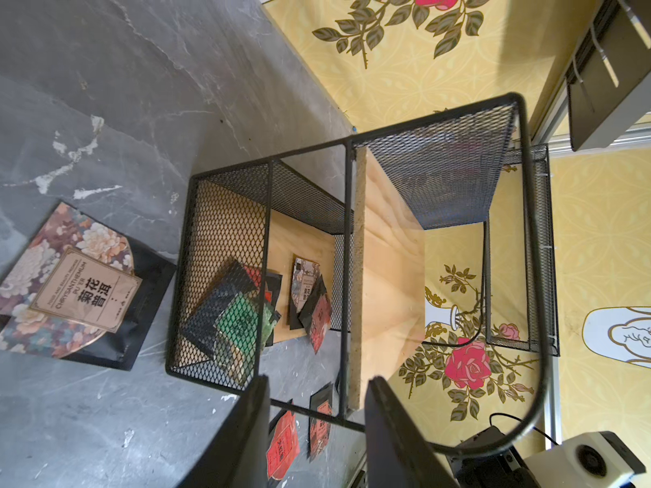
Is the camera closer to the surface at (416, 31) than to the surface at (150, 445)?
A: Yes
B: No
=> B
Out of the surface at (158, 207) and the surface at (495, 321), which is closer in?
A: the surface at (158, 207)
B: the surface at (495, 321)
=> A
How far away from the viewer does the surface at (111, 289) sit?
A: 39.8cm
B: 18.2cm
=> B
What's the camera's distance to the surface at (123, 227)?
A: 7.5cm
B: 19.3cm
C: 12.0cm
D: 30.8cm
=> B
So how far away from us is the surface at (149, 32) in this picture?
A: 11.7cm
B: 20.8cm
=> B
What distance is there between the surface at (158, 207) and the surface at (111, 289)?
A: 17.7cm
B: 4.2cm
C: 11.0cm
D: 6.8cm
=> D
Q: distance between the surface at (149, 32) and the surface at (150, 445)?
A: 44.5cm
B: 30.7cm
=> B
